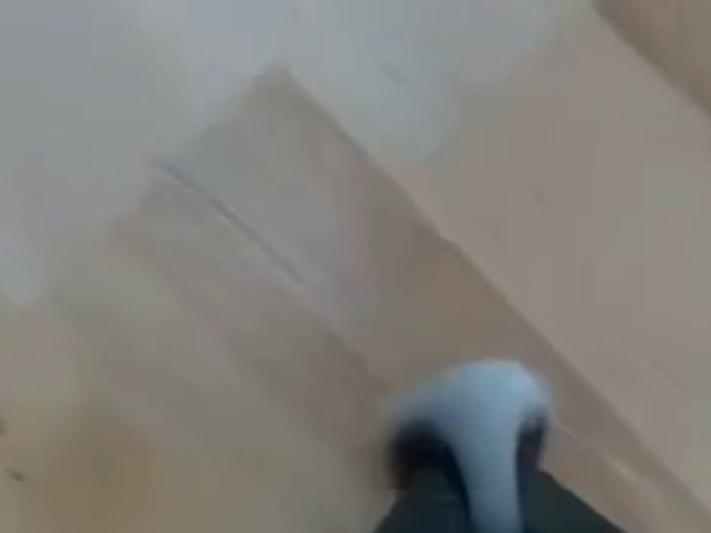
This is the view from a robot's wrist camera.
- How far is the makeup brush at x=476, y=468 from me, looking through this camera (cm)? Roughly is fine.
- 10 cm
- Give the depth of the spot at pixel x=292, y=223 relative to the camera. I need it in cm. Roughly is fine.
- 11 cm
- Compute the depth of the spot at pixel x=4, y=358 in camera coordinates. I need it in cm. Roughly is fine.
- 12 cm
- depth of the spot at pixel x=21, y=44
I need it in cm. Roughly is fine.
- 12 cm
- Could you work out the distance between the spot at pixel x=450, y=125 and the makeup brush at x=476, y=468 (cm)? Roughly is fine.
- 4 cm
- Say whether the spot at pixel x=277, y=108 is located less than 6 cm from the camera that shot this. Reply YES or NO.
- NO
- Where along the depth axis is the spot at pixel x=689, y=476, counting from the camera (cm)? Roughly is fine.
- 11 cm
